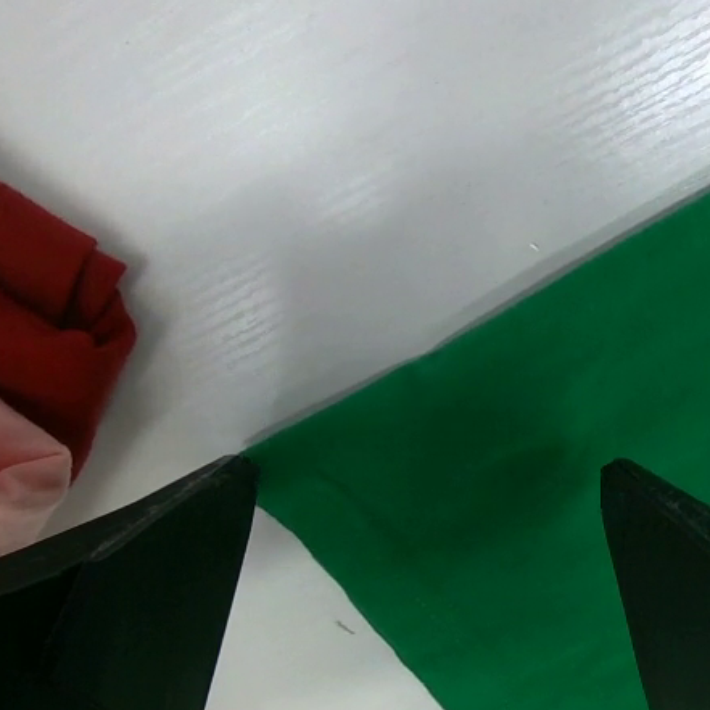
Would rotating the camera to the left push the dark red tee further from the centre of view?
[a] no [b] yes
[a] no
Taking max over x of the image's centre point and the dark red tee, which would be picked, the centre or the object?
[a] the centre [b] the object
[a] the centre
